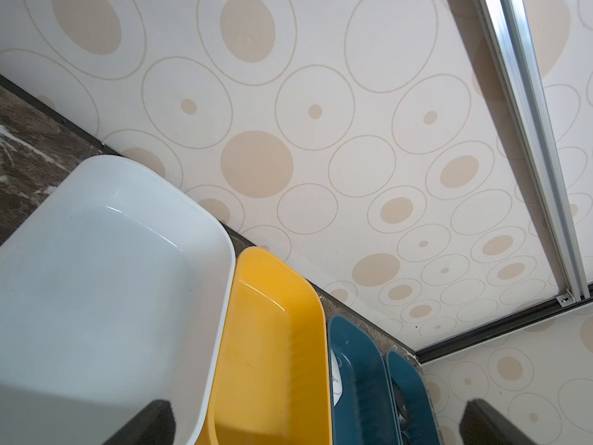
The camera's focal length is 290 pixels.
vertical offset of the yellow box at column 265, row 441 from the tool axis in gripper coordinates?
down by 9.6 inches
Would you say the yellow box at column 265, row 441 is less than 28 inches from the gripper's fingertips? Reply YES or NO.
YES
